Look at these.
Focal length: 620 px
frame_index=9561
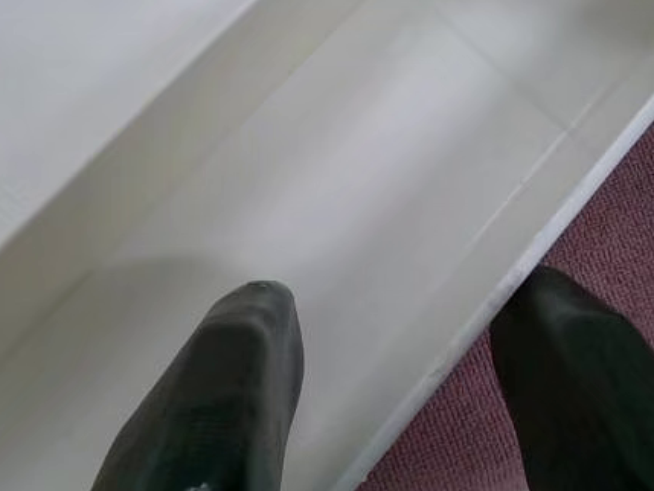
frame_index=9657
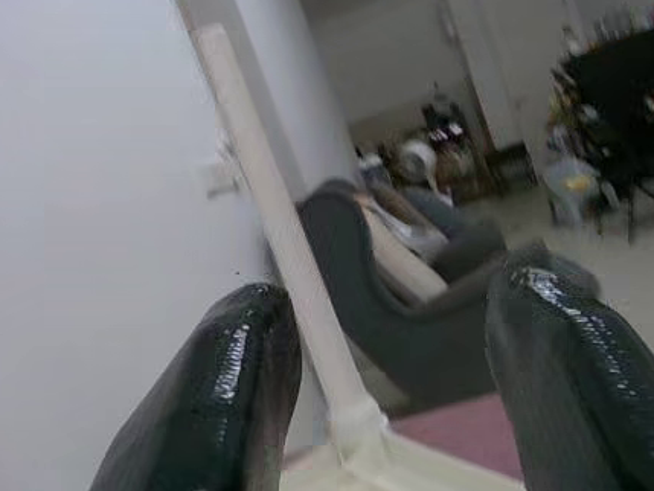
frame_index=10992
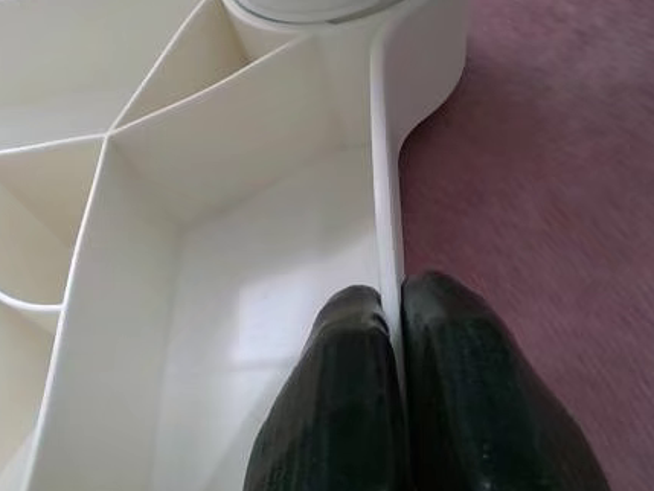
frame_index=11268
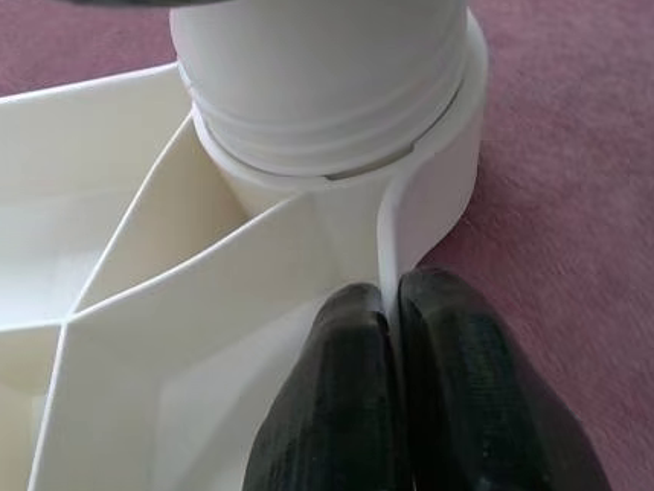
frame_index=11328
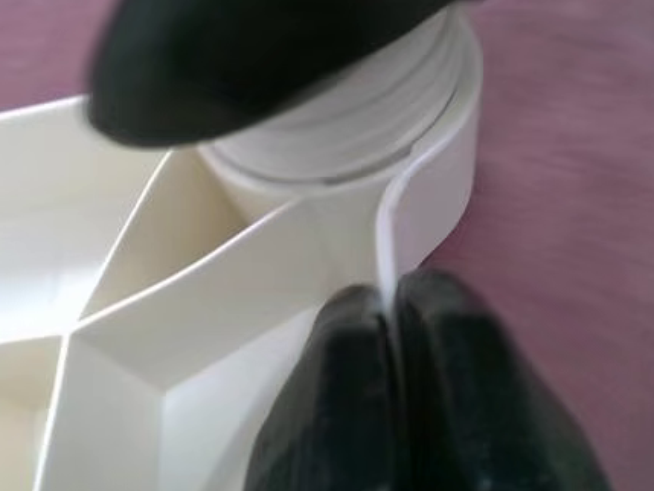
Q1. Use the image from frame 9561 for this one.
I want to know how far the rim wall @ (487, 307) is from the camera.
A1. Around 8.5 cm.

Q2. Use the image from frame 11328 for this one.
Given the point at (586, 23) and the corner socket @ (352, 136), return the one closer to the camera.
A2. The corner socket @ (352, 136) is closest.

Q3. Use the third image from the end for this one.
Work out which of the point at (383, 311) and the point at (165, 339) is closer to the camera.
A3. The point at (383, 311) sits closer.

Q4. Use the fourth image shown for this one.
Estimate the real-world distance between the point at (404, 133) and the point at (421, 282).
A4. Best guess: 3.2 cm.

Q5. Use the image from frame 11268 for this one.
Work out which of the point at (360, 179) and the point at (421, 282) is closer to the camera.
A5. The point at (421, 282) is closer to the camera.

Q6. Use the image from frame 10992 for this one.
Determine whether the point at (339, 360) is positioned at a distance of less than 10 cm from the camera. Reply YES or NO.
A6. YES

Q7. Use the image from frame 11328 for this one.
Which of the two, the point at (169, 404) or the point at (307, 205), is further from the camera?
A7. That's the point at (169, 404).

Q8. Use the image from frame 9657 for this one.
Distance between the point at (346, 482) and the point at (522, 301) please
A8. Somewhere around 43.5 cm.

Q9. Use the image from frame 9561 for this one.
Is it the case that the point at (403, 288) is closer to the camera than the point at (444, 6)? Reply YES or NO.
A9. YES

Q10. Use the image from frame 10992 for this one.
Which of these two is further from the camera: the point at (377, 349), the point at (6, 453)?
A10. That would be the point at (6, 453).

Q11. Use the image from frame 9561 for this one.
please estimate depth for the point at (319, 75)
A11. 16.0 cm from the camera.

